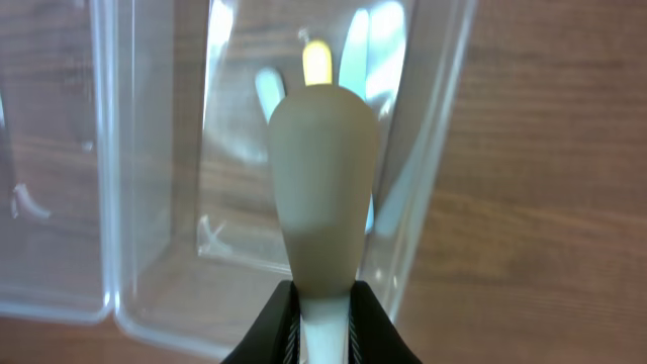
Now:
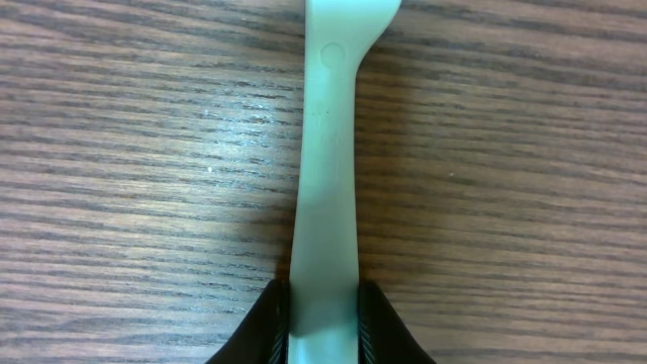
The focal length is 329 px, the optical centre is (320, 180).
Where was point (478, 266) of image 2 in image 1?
out of view
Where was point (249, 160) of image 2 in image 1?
out of view
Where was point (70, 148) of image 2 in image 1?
out of view
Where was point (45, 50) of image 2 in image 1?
out of view
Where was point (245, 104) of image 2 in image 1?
out of view
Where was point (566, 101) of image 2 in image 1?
out of view
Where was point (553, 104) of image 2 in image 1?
out of view
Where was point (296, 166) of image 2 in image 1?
out of view
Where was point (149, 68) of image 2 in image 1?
out of view
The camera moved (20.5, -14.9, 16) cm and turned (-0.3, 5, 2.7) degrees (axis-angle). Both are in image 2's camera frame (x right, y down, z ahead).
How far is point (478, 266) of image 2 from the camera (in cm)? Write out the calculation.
Match in image 1: out of view, so can't triangulate
Depth ~ 9.6 cm
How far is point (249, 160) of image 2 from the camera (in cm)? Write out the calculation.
Match in image 1: out of view, so can't triangulate
Depth ~ 8.8 cm
